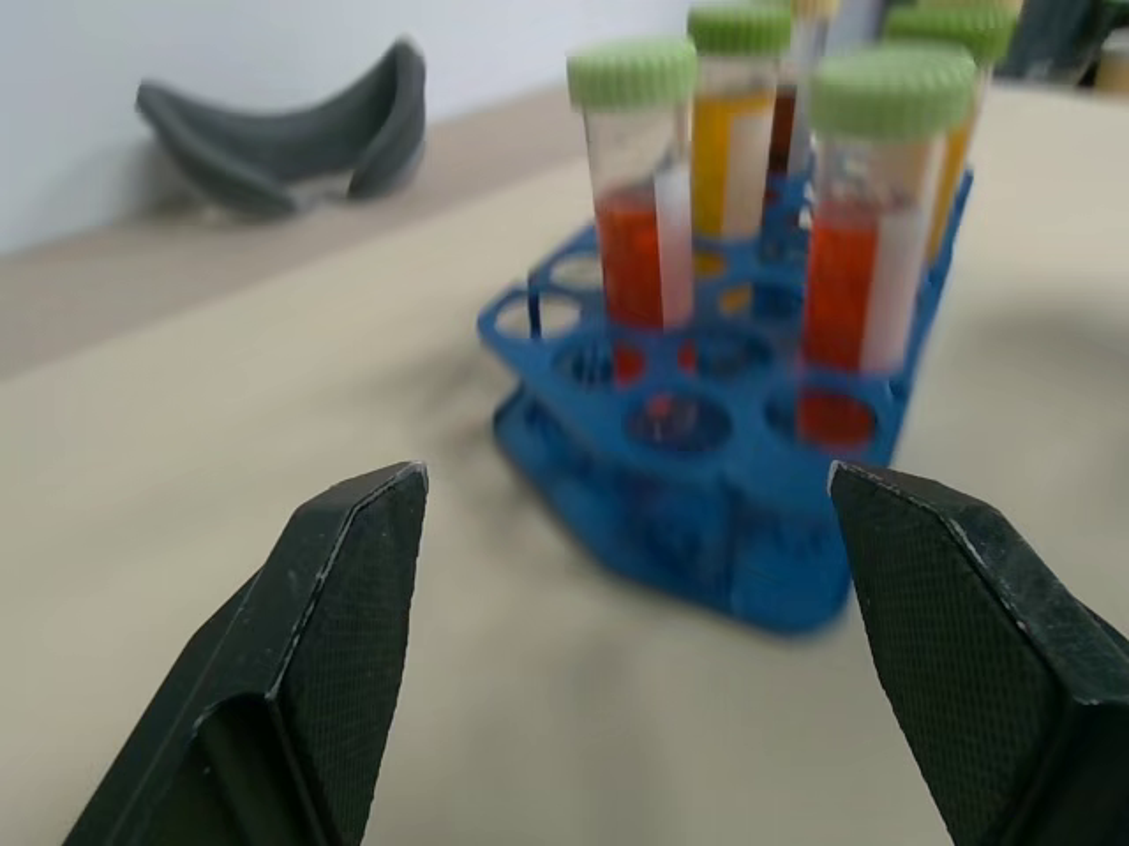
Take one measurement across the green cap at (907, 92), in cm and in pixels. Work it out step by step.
Actual span ≈ 3.7 cm
Endpoints: (812, 92), (972, 92)
Span in the image = 972 - 812 = 160 px
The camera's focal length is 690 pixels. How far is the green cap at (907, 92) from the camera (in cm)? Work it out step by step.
Depth = focal length × actual span / span in the image = 690 × 3.7 / 160 = 16.0 cm
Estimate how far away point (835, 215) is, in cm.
17.8
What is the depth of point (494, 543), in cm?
20.8
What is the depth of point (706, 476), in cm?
17.3
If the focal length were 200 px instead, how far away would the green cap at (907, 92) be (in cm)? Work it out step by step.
Depth = focal length × actual span / span in the image = 200 × 3.7 / 160 = 4.6 cm
